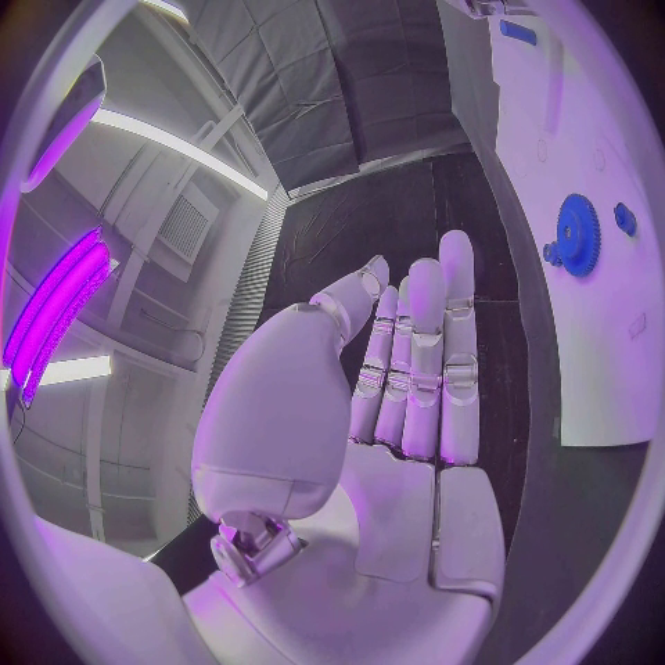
Question: What's the distance from my viewpoint to pixel <168, 327>? Reply in plain English.
Answer: The range from the camera to pixel <168, 327> is 1.43 m.

Question: What's the distance from my viewpoint to pixel <477, 216>? Reply in plain English.
Answer: The range from the camera to pixel <477, 216> is 0.68 m.

Question: What's the distance from my viewpoint to pixel <395, 183>? Reply in plain English.
Answer: The range from the camera to pixel <395, 183> is 0.94 m.

Question: What's the distance from my viewpoint to pixel <186, 450>? Reply in plain English.
Answer: The range from the camera to pixel <186, 450> is 1.31 m.

Question: What's the distance from my viewpoint to pixel <222, 205>? Reply in plain English.
Answer: The range from the camera to pixel <222, 205> is 1.82 m.

